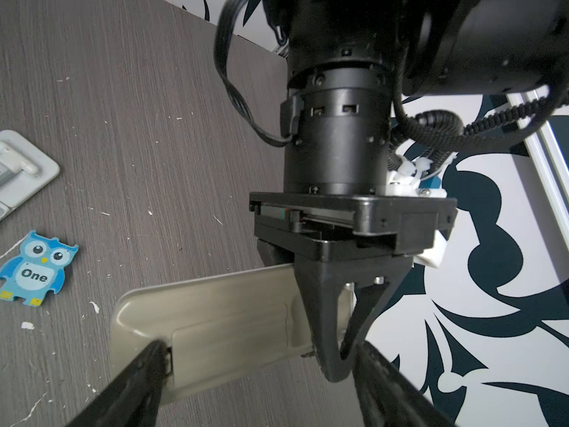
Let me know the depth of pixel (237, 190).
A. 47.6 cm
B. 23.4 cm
A
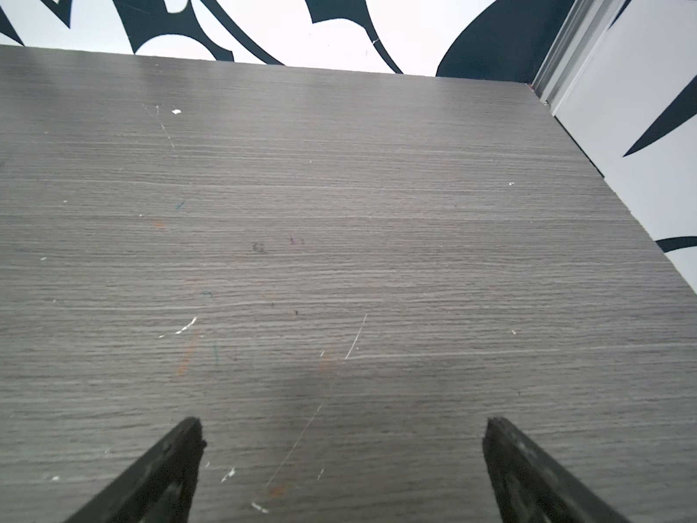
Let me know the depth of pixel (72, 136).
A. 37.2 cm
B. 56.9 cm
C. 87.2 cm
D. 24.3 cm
D
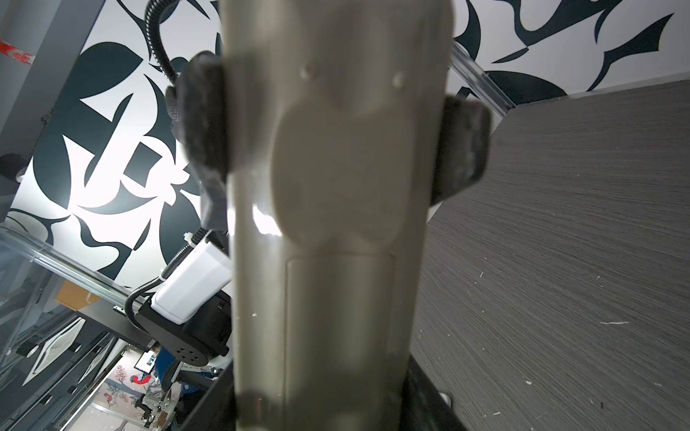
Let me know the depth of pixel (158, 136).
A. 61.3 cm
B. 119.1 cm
A
